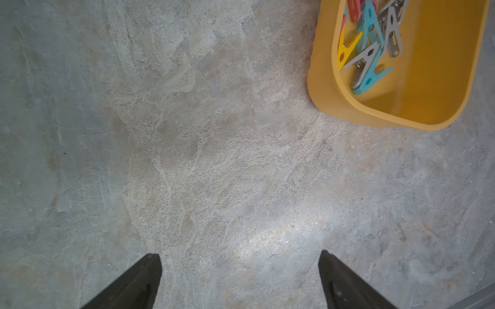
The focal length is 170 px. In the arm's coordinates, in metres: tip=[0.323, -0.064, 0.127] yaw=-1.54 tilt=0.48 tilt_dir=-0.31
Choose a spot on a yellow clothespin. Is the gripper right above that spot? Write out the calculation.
Yellow clothespin: at (344, 50)
Spot straight below the gripper: (226, 202)
Error right in the image ≈ 0.147 m
Error up in the image ≈ 0.176 m
Image right, in the arm's axes = (cos(yaw), sin(yaw)) = (cos(-1.54), sin(-1.54)) = (0.031, -1.000)
Image up, in the arm's axes = (-sin(yaw), cos(yaw)) = (1.000, 0.031)
Move = error right * image right + error up * image up = 0.147 * (0.031, -1.000) + 0.176 * (1.000, 0.031) = (0.181, -0.142) m
New position = tip + move = (0.323, -0.064) + (0.181, -0.142) = (0.504, -0.206) m
Length of the move = sqrt(0.181^2 + (-0.142)^2) = 0.230 m
Lined up (within 0.02 m)? 0.230 >= 0.02, so no
